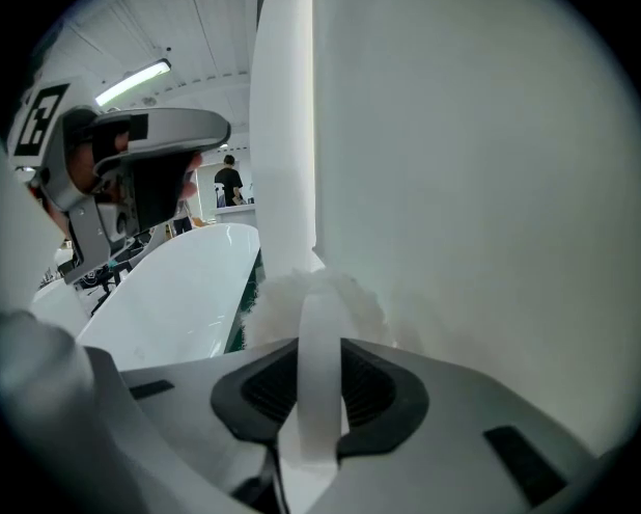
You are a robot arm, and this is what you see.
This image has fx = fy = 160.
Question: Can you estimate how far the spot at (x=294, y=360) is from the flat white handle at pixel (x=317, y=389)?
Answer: 2.3 cm

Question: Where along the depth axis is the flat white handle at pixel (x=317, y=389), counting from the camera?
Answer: 7.9 cm

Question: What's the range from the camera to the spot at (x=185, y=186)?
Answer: 10.8 cm

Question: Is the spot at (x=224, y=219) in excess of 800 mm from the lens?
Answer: Yep

